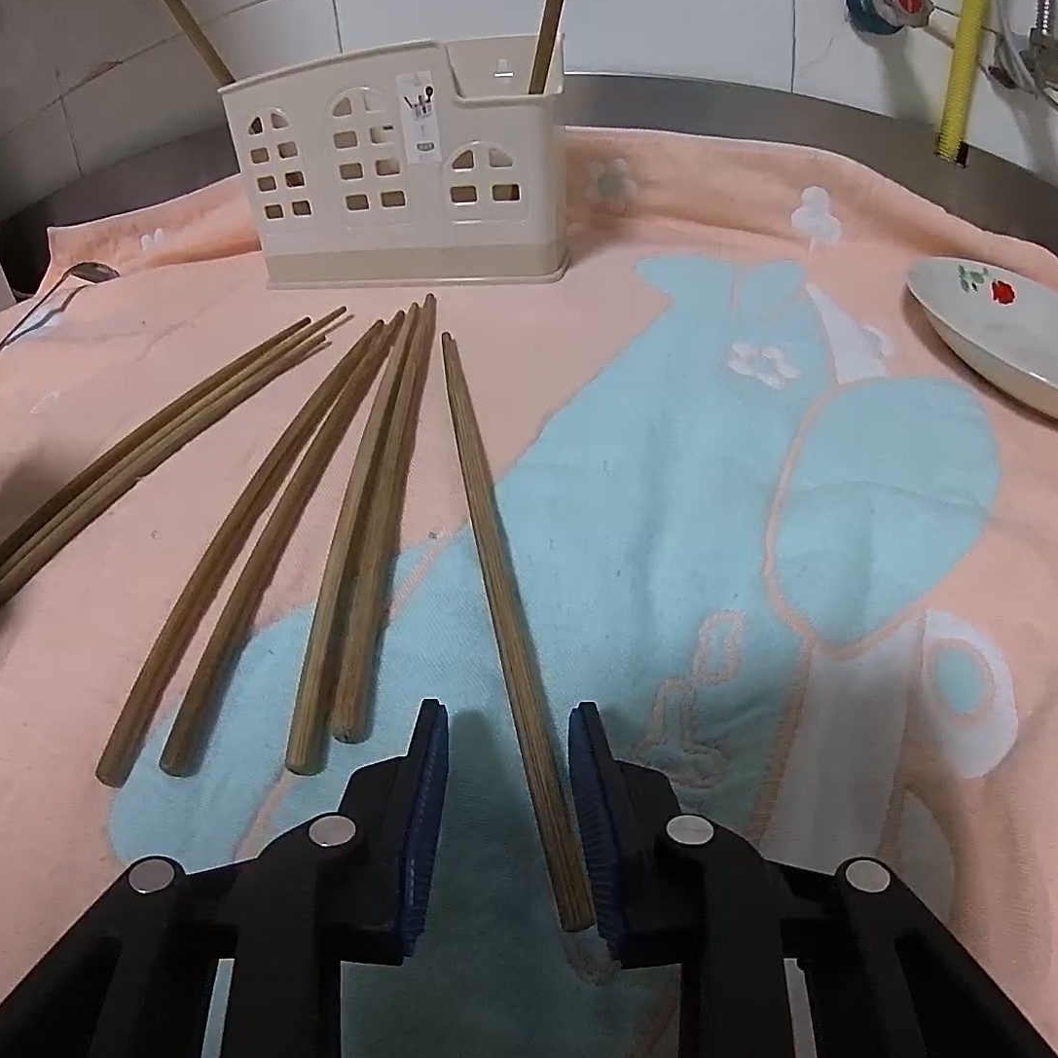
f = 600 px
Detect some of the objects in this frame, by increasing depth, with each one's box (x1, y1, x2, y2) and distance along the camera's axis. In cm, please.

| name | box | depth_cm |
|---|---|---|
| wooden chopstick | [441, 333, 595, 931] | 11.0 |
| wooden chopstick | [284, 305, 419, 775] | 13.1 |
| wooden chopstick | [330, 295, 436, 743] | 15.7 |
| white plastic basket | [220, 36, 567, 287] | 25.7 |

